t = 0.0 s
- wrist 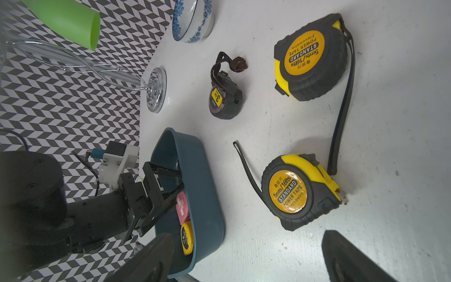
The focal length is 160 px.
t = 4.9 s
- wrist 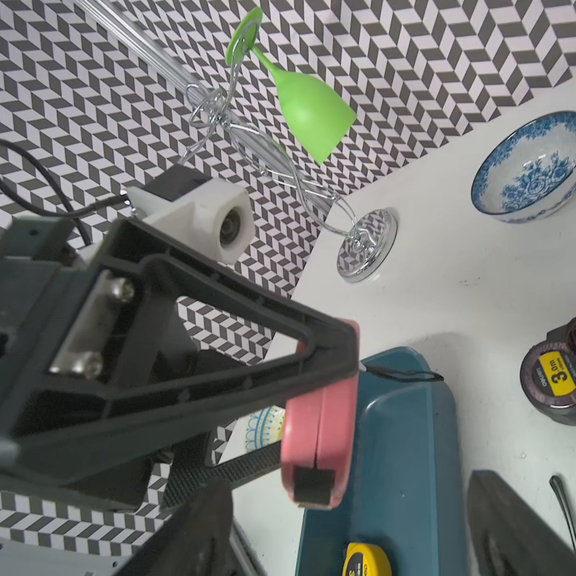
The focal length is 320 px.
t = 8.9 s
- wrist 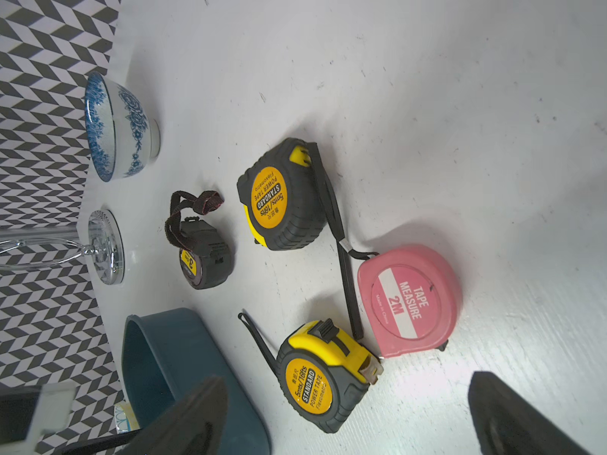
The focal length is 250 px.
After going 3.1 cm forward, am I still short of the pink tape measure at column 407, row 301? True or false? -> true
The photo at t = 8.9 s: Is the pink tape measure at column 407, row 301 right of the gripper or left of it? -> right
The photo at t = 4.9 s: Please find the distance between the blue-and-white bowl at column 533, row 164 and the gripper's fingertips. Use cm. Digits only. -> 41.6
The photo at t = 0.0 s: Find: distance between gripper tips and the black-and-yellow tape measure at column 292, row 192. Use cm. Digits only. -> 7.5
